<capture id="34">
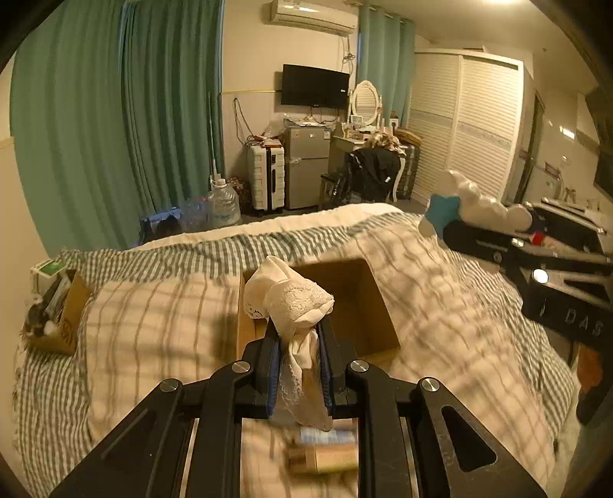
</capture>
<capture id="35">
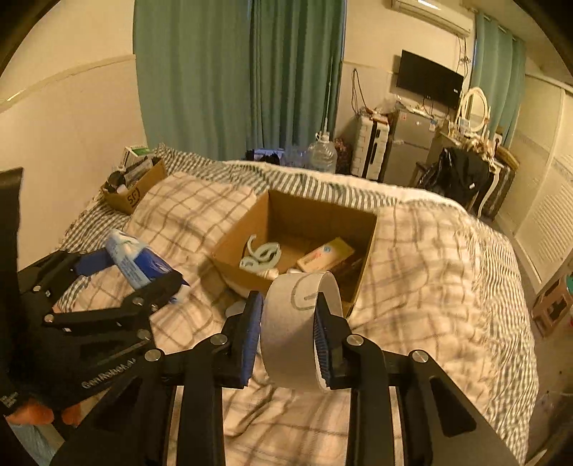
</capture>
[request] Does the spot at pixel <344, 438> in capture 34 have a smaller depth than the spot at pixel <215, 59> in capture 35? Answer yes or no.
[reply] Yes
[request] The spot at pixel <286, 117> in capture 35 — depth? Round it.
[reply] Approximately 2.1 metres
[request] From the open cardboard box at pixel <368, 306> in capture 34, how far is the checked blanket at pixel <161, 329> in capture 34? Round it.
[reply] Approximately 0.4 metres
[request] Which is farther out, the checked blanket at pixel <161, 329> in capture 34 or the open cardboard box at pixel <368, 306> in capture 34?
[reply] The open cardboard box
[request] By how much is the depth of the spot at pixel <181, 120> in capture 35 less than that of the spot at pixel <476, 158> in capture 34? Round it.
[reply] 0.7 metres
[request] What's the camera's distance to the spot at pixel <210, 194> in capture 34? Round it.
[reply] Approximately 1.6 metres
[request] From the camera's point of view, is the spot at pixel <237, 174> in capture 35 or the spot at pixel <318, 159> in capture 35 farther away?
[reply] The spot at pixel <318, 159> in capture 35
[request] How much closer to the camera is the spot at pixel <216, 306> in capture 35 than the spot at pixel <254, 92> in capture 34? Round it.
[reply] 1.4 metres
